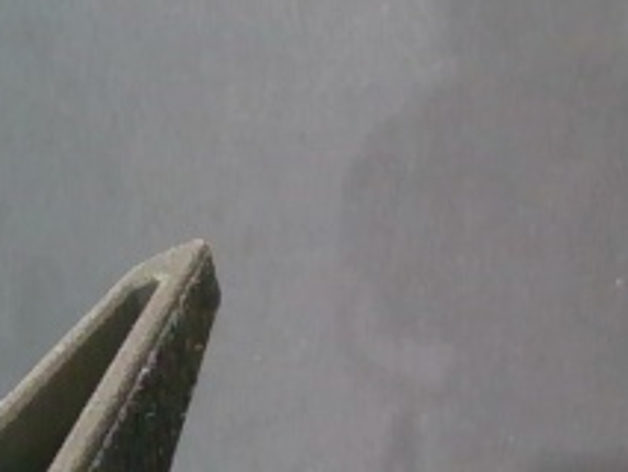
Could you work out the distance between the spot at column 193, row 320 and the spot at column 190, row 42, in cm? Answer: ~22.5 cm.
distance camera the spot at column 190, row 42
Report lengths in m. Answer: ~0.331 m.
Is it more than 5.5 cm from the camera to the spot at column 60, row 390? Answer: Yes.
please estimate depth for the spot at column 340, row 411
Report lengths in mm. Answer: ~295 mm.
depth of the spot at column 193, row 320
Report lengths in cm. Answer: ~12.0 cm.
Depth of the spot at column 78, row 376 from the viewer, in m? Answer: ~0.102 m.
